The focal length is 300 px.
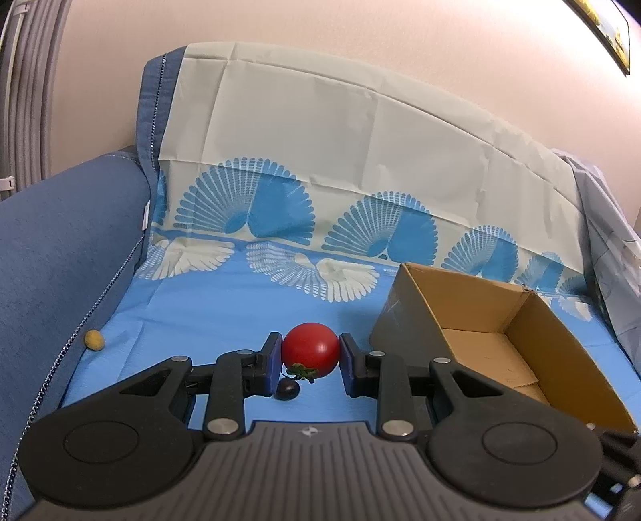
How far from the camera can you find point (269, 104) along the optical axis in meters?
0.504

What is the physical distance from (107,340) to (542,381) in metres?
0.661

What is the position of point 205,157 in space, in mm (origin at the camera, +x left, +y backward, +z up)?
(200, -505, 205)

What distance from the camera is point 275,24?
550 mm

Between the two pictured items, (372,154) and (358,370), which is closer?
(358,370)

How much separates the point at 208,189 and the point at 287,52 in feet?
1.057

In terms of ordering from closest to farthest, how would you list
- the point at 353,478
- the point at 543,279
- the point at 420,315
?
the point at 353,478 < the point at 420,315 < the point at 543,279

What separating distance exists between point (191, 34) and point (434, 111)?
620 mm

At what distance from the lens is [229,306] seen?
0.432 m

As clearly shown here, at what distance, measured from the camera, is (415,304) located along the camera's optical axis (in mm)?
333

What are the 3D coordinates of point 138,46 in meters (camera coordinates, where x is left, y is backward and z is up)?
(0.455, -0.515, 0.578)

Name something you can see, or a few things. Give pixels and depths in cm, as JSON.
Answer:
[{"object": "blue patterned cloth", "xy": [224, 309], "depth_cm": 42.5}, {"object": "small dark fruit", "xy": [289, 389], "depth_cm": 32.0}, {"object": "small yellow fruit", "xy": [94, 341], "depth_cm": 29.2}, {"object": "red tomato", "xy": [311, 350], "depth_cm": 13.9}, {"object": "open cardboard box", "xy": [481, 321], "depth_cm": 45.7}]

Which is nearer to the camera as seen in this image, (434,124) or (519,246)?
(434,124)

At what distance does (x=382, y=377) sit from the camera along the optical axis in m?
0.086

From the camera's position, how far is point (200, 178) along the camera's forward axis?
1.686 ft

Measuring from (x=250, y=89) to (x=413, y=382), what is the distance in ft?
1.866

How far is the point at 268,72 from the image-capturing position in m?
0.484

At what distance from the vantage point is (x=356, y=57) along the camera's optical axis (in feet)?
2.009
